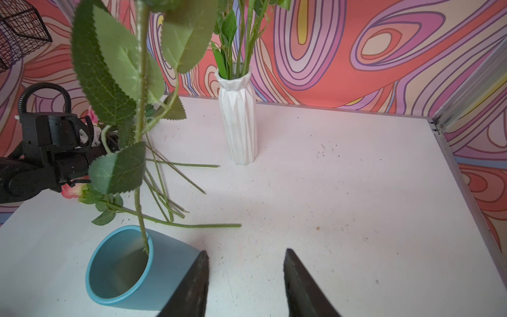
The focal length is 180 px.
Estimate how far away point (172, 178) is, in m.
0.51
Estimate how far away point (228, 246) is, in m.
0.39
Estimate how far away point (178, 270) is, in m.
0.24
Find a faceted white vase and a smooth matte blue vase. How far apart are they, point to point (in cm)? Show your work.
Faceted white vase: pixel (236, 95), depth ≈ 35.2 cm
Smooth matte blue vase: pixel (115, 286), depth ≈ 21.4 cm
Gap across the image ≈ 29.6 cm
Depth gap = 35.2 − 21.4 = 13.8 cm
Straight-line distance = √(gap across the image² + depth gap²) = √(29.6² + 13.8²) = 32.7 cm
